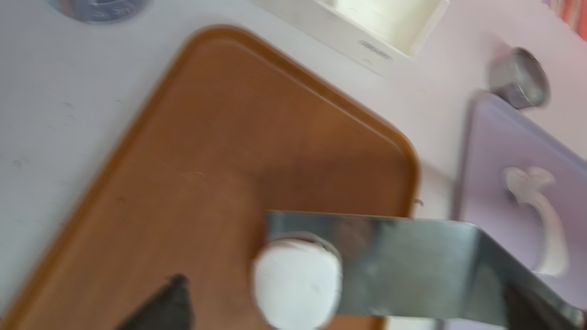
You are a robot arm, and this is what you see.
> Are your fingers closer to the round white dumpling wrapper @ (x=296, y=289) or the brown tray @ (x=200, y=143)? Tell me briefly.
closer: the round white dumpling wrapper
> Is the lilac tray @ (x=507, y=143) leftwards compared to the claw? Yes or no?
No
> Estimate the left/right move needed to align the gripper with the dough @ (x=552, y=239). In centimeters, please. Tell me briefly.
Roughly 24.9 cm to the right for the dough @ (x=552, y=239).
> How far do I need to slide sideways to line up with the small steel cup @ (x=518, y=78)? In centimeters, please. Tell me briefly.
20.7 cm to the right, approximately.
